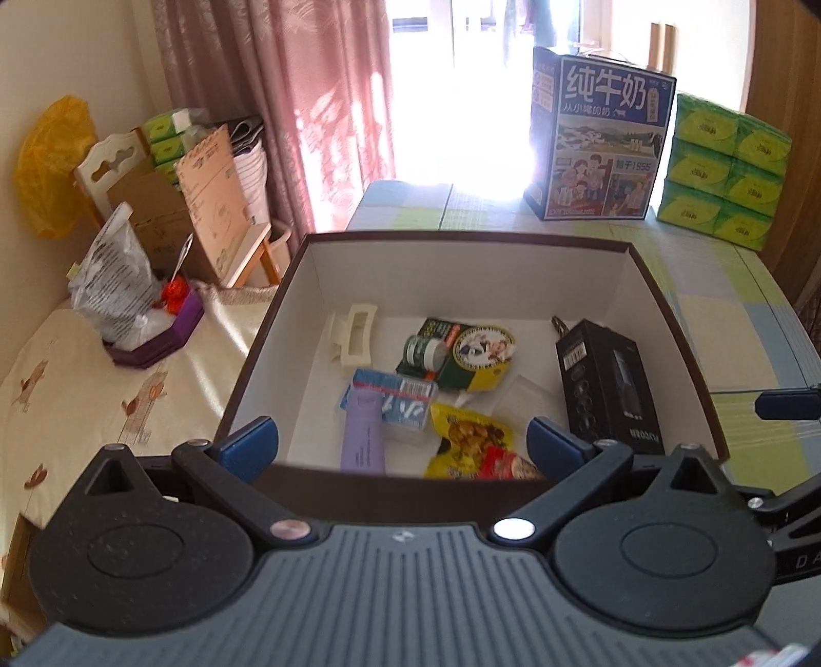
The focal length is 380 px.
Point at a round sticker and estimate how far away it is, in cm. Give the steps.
Location: (483, 346)
Edge pixels: (453, 352), (513, 341)
Size in the image = √((513 − 453)² + (352 − 341)²) = 61 px
True size ≈ 6.3 cm
Distance from the camera = focal length × true size ÷ size in the image = 380 × 6.3 ÷ 61 = 39.2 cm
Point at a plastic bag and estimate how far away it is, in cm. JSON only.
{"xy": [115, 288], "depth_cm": 78.8}
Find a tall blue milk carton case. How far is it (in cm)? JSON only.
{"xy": [600, 116], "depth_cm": 45.4}
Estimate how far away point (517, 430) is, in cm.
32.8
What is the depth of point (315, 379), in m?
0.388
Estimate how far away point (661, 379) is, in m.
0.280
